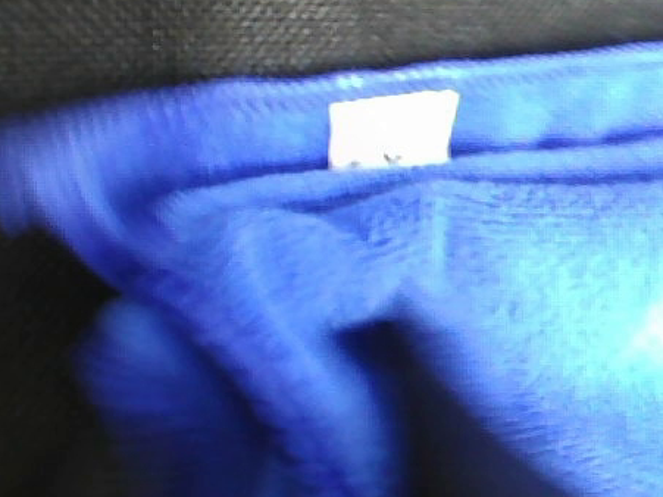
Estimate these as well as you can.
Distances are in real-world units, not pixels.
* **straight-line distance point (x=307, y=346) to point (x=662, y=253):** 91 mm
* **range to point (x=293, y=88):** 118 mm
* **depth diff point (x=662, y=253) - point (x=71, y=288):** 49 mm
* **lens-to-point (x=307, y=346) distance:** 102 mm
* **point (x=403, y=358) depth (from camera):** 107 mm
